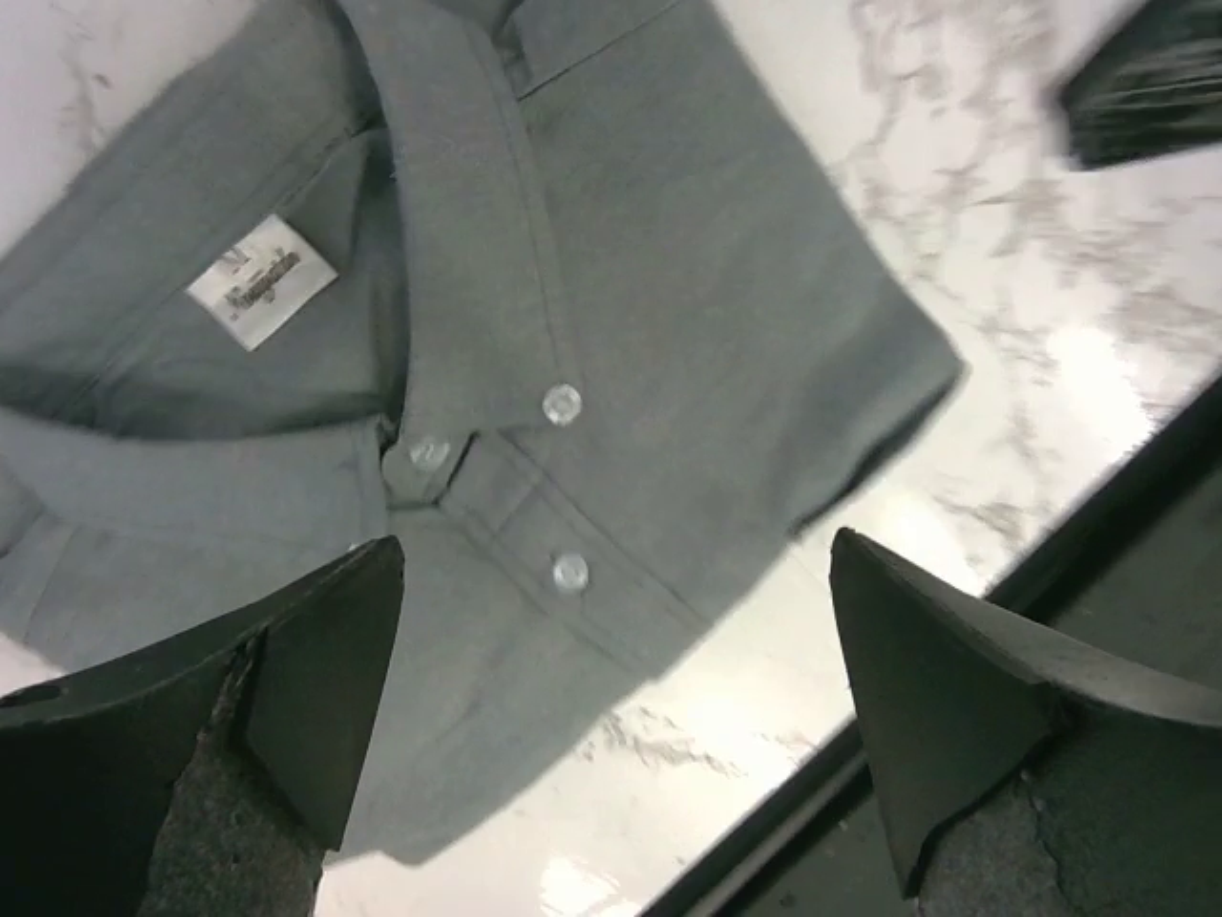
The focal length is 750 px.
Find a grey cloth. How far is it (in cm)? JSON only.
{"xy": [566, 199], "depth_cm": 21.3}
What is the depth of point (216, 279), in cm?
20.2
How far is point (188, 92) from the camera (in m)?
0.18
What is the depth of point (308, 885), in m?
0.10
